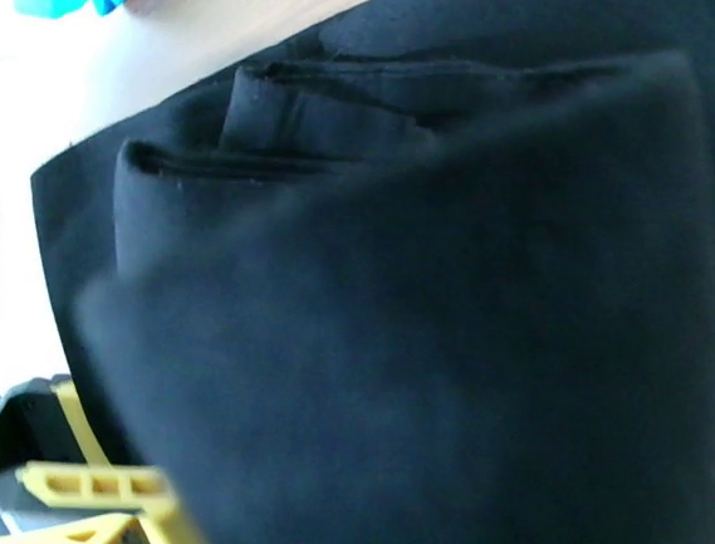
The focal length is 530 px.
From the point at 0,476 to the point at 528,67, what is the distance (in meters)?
0.152

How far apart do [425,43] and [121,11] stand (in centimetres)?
20.4

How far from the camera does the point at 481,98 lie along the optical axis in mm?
89

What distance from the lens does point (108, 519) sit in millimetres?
81

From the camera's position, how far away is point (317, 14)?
124 millimetres

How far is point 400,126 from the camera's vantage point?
0.320 ft

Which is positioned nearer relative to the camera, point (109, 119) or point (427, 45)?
point (427, 45)

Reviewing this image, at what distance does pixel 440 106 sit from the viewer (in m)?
0.094

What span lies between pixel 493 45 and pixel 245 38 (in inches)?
3.41

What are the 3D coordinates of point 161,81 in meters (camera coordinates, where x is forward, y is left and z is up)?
(0.189, 0.079, 0.075)

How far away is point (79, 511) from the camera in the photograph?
0.097 m

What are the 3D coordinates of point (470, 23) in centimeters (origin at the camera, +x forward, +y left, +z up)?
(9.3, -2.1, 4.8)

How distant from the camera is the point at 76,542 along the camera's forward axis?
73 mm

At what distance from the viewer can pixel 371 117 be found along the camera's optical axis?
0.100 metres

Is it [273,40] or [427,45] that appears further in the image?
[273,40]

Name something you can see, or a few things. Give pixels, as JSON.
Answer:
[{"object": "black shirt", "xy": [407, 302]}]

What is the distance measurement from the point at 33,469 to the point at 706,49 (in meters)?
0.167
